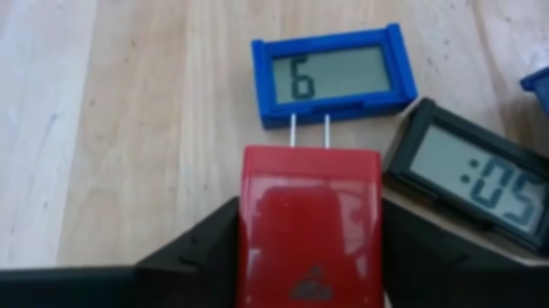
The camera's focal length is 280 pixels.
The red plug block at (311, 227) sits 84mm from the camera.
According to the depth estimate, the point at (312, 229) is 83mm from the camera.
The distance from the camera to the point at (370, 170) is 86mm.
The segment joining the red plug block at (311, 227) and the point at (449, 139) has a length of 65mm.
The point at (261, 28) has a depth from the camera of 133mm.
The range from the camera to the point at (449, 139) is 104mm.
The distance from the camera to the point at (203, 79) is 127mm.
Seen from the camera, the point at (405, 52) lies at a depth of 110mm.
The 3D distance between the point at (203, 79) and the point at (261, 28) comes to 38mm.
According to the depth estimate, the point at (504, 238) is 95mm from the camera.
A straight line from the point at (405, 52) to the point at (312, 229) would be 81mm long.
